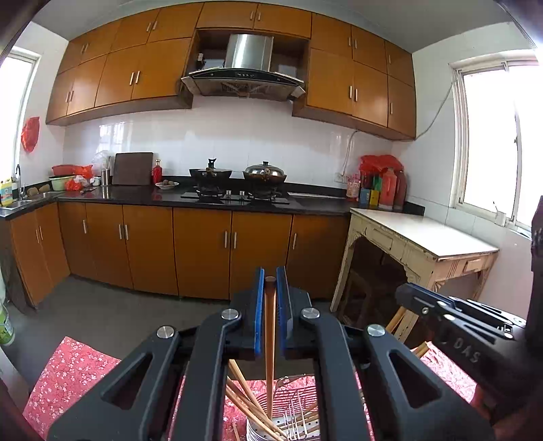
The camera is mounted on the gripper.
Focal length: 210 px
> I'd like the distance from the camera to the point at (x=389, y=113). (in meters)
That's 1.405m.
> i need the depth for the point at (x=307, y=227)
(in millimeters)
1346mm.
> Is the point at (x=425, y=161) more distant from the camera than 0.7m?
yes
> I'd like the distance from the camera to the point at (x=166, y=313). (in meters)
1.206m, roughly.
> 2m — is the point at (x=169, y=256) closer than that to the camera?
yes
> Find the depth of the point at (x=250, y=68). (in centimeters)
123.4cm from the camera.
